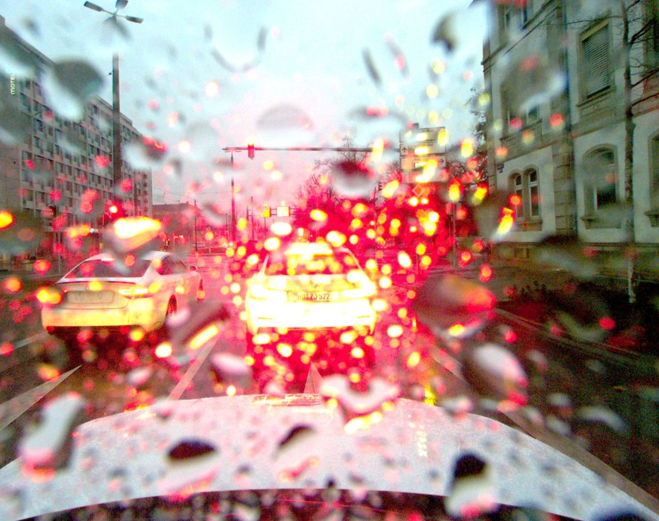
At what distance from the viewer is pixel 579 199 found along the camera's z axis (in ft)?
48.0

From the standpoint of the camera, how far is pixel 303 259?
5.33 metres

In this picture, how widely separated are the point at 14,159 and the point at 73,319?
6572cm

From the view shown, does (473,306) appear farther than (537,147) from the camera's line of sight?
No

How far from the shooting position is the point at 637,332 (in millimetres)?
6086

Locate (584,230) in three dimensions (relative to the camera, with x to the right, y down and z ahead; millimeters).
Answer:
(8141, -1016, 14610)

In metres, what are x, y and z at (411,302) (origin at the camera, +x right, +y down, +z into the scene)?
(0.96, 0.50, 5.33)

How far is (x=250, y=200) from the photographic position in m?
68.3

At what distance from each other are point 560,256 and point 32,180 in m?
68.3

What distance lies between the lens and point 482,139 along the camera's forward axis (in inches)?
654

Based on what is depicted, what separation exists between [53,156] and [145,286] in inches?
2892

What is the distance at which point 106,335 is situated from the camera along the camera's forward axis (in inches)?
216

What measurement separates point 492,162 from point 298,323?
17005mm

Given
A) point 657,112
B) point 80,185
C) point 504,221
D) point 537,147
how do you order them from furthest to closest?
point 80,185, point 504,221, point 537,147, point 657,112

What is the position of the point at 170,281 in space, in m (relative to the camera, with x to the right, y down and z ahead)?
(-2.59, 0.34, 6.43)

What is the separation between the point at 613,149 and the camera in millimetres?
13252

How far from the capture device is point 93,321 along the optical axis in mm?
5442

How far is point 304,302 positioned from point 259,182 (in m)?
65.4

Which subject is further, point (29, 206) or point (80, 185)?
point (80, 185)

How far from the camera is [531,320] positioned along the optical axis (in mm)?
7614

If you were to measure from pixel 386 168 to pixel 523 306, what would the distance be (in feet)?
33.6

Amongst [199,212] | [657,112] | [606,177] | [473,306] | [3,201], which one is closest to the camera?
[473,306]

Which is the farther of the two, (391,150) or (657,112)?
(391,150)
